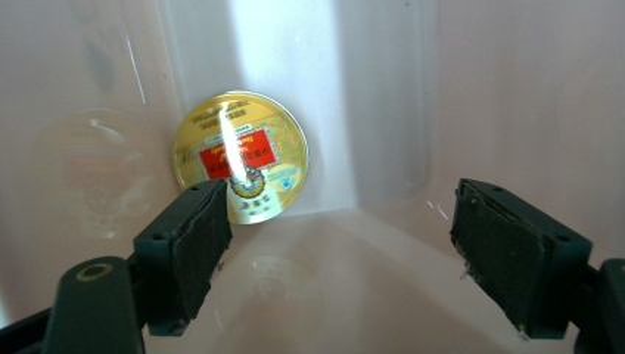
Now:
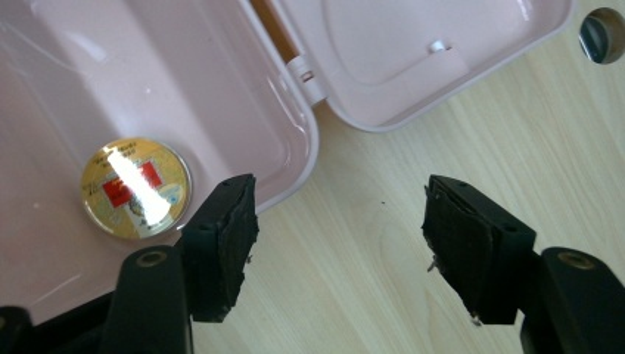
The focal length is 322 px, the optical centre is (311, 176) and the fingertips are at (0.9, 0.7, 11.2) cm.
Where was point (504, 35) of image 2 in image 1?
out of view
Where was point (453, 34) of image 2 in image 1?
out of view
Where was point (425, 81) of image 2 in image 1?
out of view
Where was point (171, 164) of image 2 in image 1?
[291, 138]
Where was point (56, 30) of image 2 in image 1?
out of view
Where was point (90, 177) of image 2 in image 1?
[185, 139]
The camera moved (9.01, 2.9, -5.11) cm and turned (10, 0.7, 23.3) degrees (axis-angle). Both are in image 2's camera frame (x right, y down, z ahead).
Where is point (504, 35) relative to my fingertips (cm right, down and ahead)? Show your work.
In image 1: out of view, so can't triangulate
Estimated depth ~ 18.0 cm
Right of the camera ~ 10.9 cm
Down from the camera ~ -8.0 cm
From the fingertips = (right, down, depth) - fingertips = (10.9, -8.0, 18.0) - (0.9, 0.7, 11.2) = (10.0, -8.7, 6.8) cm
Between the fingers? no
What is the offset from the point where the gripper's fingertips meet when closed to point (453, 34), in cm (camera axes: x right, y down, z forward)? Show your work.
In image 1: out of view, so can't triangulate
Estimated depth ~ 17.5 cm
Right of the camera = (x - centre x) * depth / focal length = (453 - 311) * 17.5 / 322 = 7.7 cm
Down from the camera = (y - centre y) * depth / focal length = (34 - 176) * 17.5 / 322 = -7.7 cm
From the fingertips = (right, down, depth) - fingertips = (7.7, -7.7, 17.5) - (0.9, 0.7, 11.2) = (6.8, -8.4, 6.3) cm
Between the fingers? no
